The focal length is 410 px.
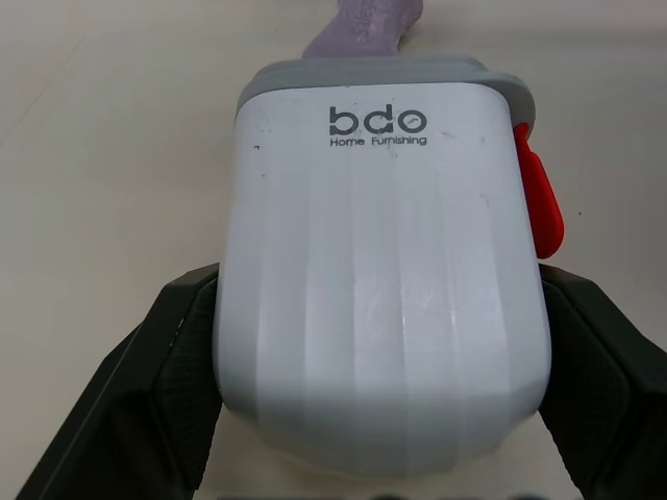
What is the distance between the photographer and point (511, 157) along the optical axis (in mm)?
82

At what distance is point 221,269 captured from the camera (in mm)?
76

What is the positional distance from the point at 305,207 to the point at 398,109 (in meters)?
0.03

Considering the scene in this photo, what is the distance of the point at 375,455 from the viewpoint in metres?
0.07

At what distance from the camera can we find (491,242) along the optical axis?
0.07 meters

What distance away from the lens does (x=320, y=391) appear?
0.06 m

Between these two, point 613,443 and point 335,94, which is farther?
point 335,94

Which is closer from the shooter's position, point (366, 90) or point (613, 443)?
point (613, 443)

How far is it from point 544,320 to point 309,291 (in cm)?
4.0

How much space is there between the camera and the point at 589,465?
0.216 ft

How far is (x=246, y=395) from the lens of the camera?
2.60 inches

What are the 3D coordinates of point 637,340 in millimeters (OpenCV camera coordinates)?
(48, 14, 64)

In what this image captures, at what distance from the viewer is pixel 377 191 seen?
0.08 meters

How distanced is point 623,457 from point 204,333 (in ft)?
0.23

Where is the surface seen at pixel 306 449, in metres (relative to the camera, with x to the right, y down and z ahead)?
(-0.004, 0.033, 0.067)
